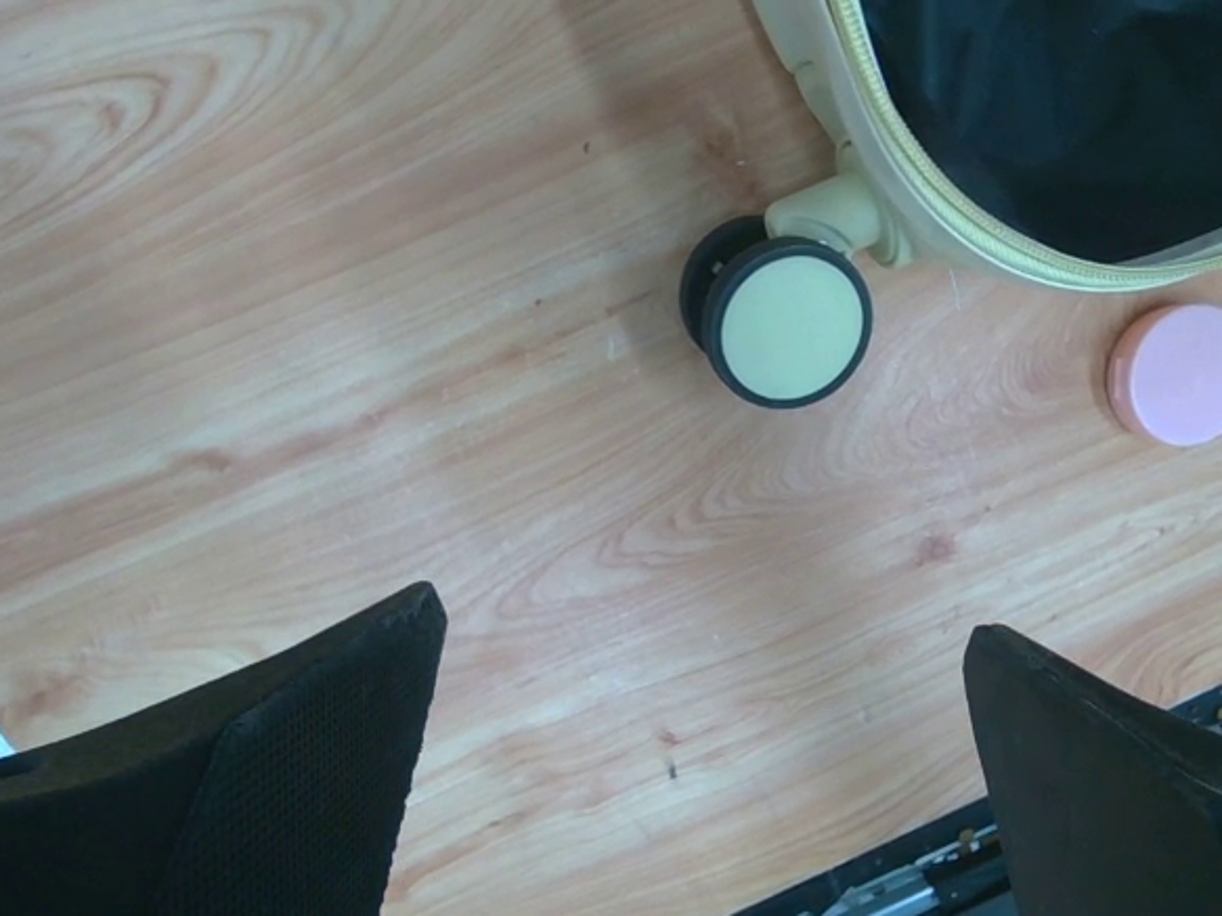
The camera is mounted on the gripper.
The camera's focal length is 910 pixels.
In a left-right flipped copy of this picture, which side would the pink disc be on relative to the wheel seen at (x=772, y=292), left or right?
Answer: Left
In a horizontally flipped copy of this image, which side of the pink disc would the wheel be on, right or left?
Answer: Right
